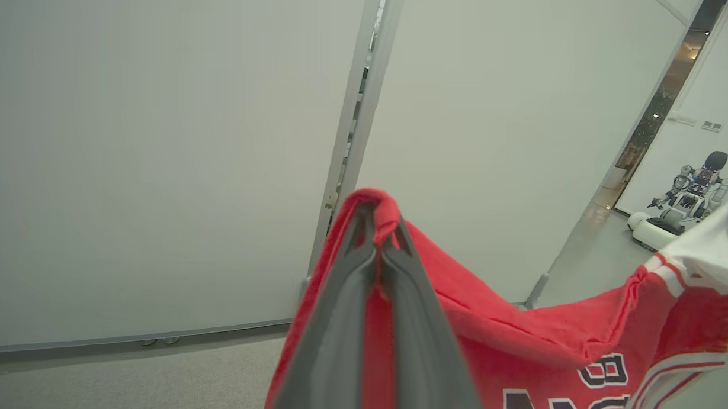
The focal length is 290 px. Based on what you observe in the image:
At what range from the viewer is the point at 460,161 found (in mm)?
825

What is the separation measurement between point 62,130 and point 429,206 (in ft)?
2.720

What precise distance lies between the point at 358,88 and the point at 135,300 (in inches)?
28.22

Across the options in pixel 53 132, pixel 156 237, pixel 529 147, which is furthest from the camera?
pixel 529 147

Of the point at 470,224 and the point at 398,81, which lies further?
the point at 470,224

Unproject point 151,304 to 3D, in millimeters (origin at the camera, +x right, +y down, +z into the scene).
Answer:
(-515, 243, 692)

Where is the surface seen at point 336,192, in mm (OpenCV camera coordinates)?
(-71, -32, 739)

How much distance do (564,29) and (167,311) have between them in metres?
1.277

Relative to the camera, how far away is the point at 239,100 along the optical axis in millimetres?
563

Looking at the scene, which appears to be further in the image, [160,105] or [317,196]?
[317,196]

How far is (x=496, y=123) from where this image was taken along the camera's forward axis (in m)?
0.808

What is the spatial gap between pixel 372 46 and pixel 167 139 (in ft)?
1.483

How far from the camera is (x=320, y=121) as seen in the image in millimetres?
639

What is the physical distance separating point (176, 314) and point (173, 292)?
7.1 cm

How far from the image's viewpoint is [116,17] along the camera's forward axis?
0.434 m

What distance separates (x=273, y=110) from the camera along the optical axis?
1.948ft

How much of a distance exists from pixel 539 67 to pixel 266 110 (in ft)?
2.401

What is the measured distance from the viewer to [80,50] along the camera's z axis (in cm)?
43.9

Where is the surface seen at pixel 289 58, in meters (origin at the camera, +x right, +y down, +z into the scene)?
(-0.144, -0.284, 0.554)

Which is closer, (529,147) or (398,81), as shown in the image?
(398,81)

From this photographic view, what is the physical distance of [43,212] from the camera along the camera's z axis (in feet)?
1.718

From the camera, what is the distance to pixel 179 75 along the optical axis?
507 mm

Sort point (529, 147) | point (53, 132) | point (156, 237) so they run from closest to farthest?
point (53, 132) → point (156, 237) → point (529, 147)
